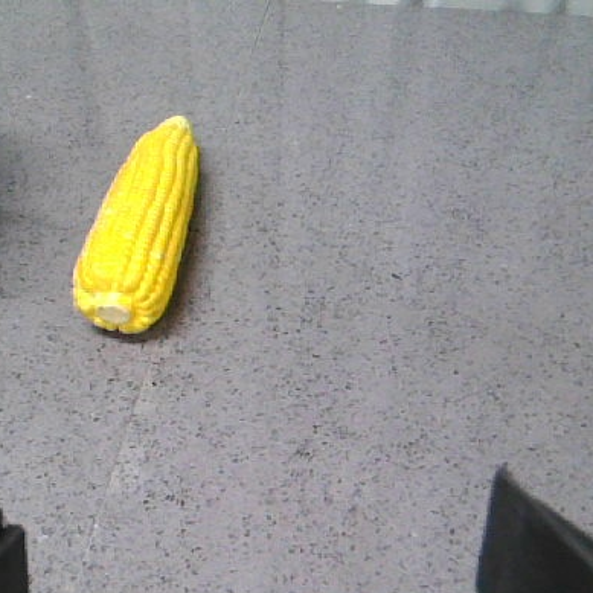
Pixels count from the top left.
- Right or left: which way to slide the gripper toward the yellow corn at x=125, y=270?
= left
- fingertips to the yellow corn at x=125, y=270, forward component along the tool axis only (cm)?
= 26.0
